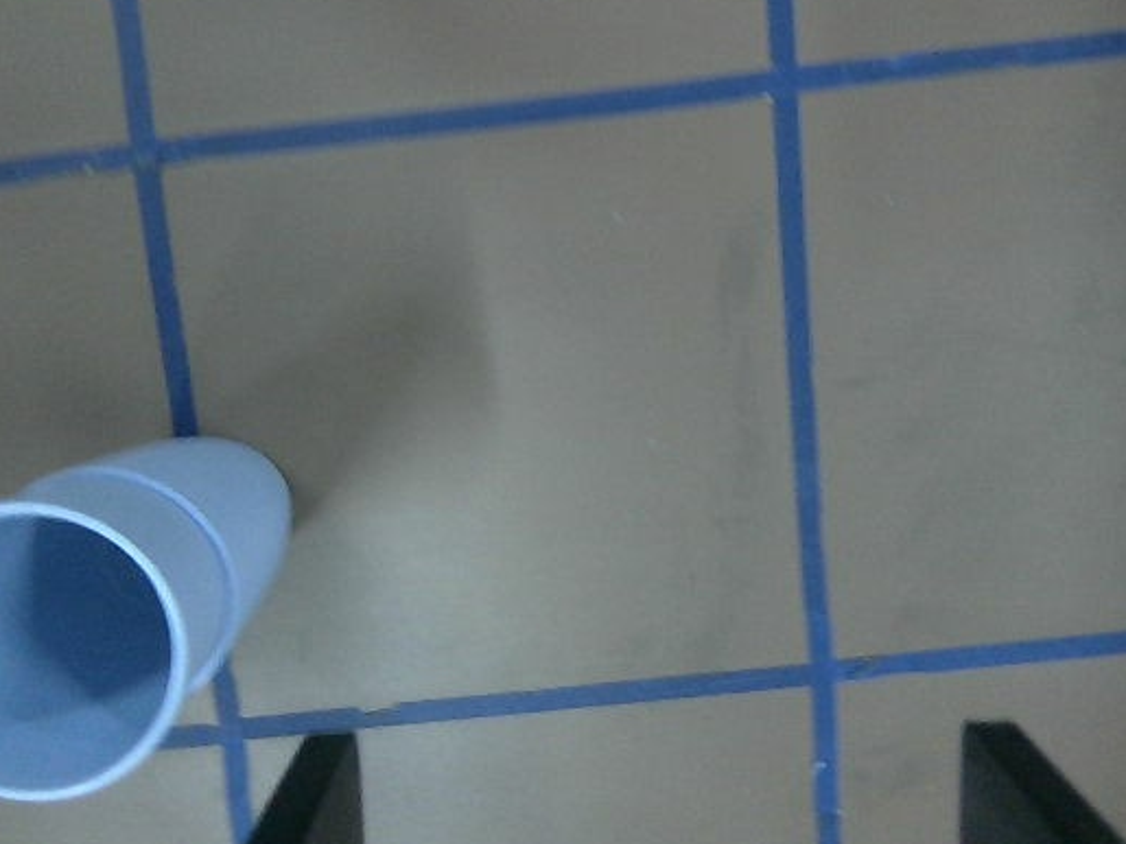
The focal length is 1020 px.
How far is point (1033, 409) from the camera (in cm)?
39.9
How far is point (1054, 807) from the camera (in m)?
0.120
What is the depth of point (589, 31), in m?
0.376
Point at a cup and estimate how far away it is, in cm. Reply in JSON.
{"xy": [53, 622], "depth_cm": 33.1}
